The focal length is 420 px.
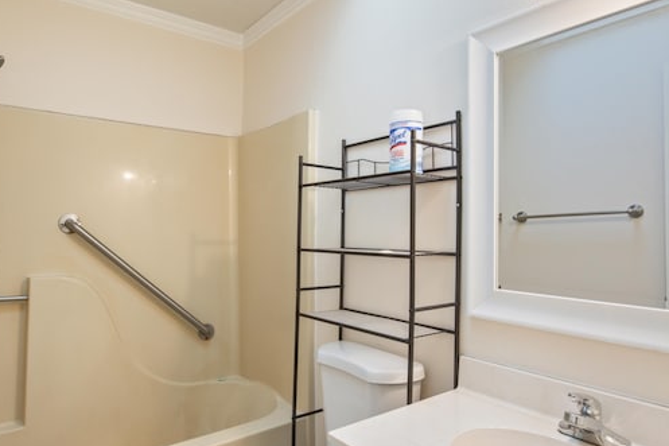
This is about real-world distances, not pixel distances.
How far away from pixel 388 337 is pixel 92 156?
5.37 feet

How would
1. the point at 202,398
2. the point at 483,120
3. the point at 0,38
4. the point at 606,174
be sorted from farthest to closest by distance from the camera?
the point at 202,398, the point at 0,38, the point at 483,120, the point at 606,174

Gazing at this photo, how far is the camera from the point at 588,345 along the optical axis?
3.30 feet

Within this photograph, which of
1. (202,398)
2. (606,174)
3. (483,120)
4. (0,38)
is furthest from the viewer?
(202,398)

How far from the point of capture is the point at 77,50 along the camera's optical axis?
1.91 m

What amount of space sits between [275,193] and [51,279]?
1.09 meters

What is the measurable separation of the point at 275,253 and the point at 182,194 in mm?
627

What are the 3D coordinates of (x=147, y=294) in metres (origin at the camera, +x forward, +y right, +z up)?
(2.06, -0.96, -0.36)

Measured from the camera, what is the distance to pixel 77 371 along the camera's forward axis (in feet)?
5.93

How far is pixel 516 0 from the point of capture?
118cm

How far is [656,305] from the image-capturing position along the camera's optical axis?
0.93 metres

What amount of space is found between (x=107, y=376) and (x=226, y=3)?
6.16 ft

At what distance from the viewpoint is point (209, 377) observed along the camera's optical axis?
2212mm

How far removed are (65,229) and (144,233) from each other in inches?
14.0

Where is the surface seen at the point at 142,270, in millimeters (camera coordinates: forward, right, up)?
(2057, -981, -240)

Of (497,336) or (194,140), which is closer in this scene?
(497,336)

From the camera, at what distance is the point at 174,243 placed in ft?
7.14

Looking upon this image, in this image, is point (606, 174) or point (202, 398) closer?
point (606, 174)

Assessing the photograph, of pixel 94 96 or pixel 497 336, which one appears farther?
pixel 94 96

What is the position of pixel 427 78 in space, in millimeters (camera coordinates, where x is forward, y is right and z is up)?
(1397, 291, 459)

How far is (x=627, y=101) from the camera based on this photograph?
1.00 metres

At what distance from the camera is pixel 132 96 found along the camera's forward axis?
2.06 m

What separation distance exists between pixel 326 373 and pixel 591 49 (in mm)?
1181
